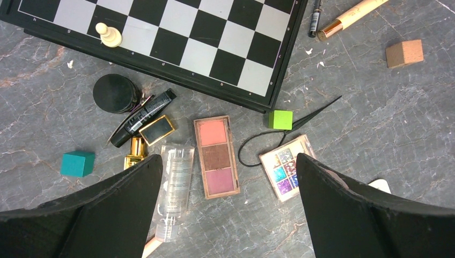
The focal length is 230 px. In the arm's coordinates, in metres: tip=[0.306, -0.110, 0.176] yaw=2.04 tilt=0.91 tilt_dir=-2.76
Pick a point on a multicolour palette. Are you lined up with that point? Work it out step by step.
Multicolour palette: pixel (213, 136)
Where the gripper would land, going straight down: (216, 146)
Offset right in the picture ≈ -0.004 m
Offset up in the picture ≈ 0.013 m
Picture right, in the arm's axes = (cos(yaw), sin(yaw)) = (cos(2.04), sin(2.04)) = (-0.452, 0.892)
Picture up, in the arm's axes = (-sin(yaw), cos(yaw)) = (-0.892, -0.452)
Move = offset right * picture right + offset up * picture up = -0.004 * (-0.452, 0.892) + 0.013 * (-0.892, -0.452) = (-0.010, -0.009) m
New position = tip + move = (0.306, -0.110) + (-0.010, -0.009) = (0.296, -0.119) m
Distance to move = sqrt((-0.010)^2 + (-0.009)^2) = 0.013 m
Lined up (within 0.02 m)? 0.013 < 0.02, so yes
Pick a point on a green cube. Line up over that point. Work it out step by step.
Green cube: pixel (78, 161)
Where the gripper would land, going straight down: (216, 146)
Offset right in the picture ≈ -0.163 m
Offset up in the picture ≈ -0.015 m
Picture right, in the arm's axes = (cos(yaw), sin(yaw)) = (cos(2.04), sin(2.04)) = (-0.452, 0.892)
Picture up, in the arm's axes = (-sin(yaw), cos(yaw)) = (-0.892, -0.452)
Move = offset right * picture right + offset up * picture up = -0.163 * (-0.452, 0.892) + (-0.015) * (-0.892, -0.452) = (0.087, -0.139) m
New position = tip + move = (0.306, -0.110) + (0.087, -0.139) = (0.393, -0.249) m
Distance to move = sqrt(0.087^2 + (-0.139)^2) = 0.164 m
Lined up to begin with (within 0.02 m)? 0.164 >= 0.02, so no
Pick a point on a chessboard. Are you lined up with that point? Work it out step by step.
Chessboard: pixel (212, 45)
Where the gripper would land, going straight down: (216, 146)
Offset right in the picture ≈ -0.006 m
Offset up in the picture ≈ 0.121 m
Picture right, in the arm's axes = (cos(yaw), sin(yaw)) = (cos(2.04), sin(2.04)) = (-0.452, 0.892)
Picture up, in the arm's axes = (-sin(yaw), cos(yaw)) = (-0.892, -0.452)
Move = offset right * picture right + offset up * picture up = -0.006 * (-0.452, 0.892) + 0.121 * (-0.892, -0.452) = (-0.105, -0.060) m
New position = tip + move = (0.306, -0.110) + (-0.105, -0.060) = (0.201, -0.170) m
Distance to move = sqrt((-0.105)^2 + (-0.060)^2) = 0.121 m
Lined up (within 0.02 m)? 0.121 >= 0.02, so no
